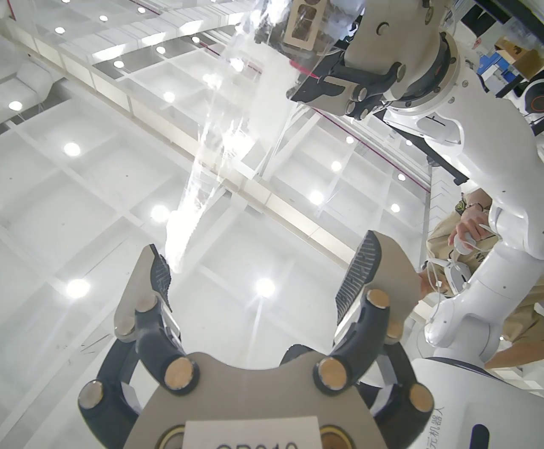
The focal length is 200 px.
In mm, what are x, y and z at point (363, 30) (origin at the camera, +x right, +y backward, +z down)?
(71, -130, -139)

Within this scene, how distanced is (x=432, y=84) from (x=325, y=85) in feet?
0.38

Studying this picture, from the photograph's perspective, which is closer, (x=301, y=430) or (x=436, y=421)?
(x=301, y=430)

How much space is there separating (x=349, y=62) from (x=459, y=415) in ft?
1.52

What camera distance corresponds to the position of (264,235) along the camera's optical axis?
12.389 ft

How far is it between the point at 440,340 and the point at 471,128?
393mm

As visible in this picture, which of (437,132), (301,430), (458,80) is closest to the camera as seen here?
(301,430)

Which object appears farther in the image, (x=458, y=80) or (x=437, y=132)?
(x=437, y=132)

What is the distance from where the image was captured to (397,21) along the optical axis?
0.404 ft

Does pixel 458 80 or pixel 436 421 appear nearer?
pixel 458 80

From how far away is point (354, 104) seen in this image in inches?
6.24

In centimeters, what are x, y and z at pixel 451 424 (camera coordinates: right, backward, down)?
(27.1, -26.0, 27.7)

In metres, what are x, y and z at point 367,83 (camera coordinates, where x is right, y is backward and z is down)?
(0.078, -0.143, -0.107)

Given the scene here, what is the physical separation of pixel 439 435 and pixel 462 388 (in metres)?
0.08

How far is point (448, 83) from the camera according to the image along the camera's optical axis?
170 mm

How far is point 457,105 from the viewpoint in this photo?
7.68 inches

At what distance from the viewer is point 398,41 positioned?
0.13 m

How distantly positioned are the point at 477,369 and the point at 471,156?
336 millimetres

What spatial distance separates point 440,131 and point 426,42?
0.14 metres

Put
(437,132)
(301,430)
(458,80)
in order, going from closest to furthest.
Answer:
(301,430)
(458,80)
(437,132)

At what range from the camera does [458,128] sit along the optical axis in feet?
0.73

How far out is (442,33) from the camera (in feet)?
0.51

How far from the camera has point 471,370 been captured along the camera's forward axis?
0.989 feet
